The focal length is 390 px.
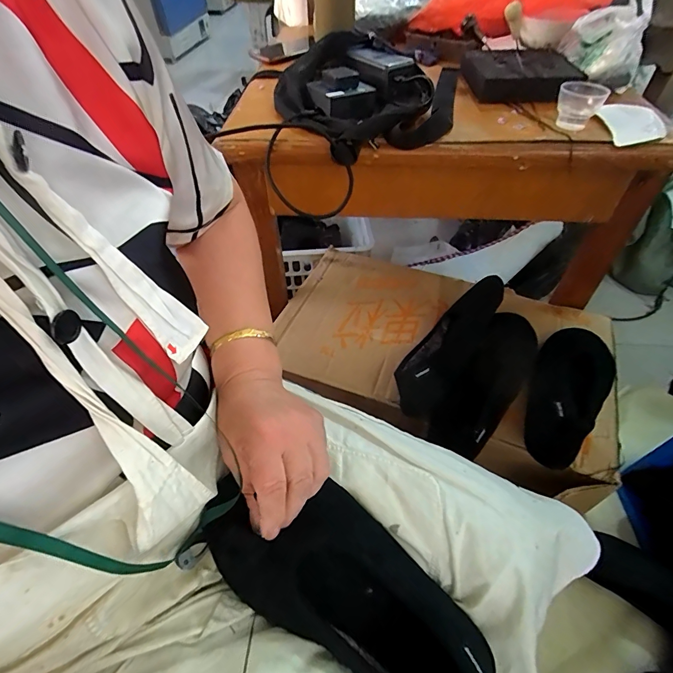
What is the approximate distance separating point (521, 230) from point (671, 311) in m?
0.515

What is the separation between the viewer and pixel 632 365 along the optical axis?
3.292ft

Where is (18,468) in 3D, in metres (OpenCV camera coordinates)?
(-0.148, 0.062, 0.179)

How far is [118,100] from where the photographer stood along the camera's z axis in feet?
0.631

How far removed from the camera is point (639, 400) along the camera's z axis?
0.911 meters

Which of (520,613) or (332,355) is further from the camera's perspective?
(332,355)

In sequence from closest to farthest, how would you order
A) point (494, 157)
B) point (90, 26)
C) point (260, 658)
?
point (90, 26), point (260, 658), point (494, 157)

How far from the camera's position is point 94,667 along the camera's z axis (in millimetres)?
264

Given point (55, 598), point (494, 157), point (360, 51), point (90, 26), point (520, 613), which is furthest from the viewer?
point (360, 51)

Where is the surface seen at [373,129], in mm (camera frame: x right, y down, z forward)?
(47, -263, 489)

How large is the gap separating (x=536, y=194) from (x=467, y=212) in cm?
9.2

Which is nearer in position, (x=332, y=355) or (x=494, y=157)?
(x=494, y=157)

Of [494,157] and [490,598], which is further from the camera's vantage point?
[494,157]

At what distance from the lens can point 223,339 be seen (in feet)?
1.120

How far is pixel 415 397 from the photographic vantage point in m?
0.546

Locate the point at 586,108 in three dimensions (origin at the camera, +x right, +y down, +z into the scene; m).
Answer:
(0.307, -0.280, 0.475)

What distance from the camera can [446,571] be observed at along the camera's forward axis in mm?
320

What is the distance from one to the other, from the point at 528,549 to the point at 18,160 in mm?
404

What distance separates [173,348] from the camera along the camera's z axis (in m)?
0.226

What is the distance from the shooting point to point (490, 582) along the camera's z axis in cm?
30.9

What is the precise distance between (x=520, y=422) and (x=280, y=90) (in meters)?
0.588

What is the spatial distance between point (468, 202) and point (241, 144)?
12.44 inches

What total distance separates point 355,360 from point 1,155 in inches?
20.47
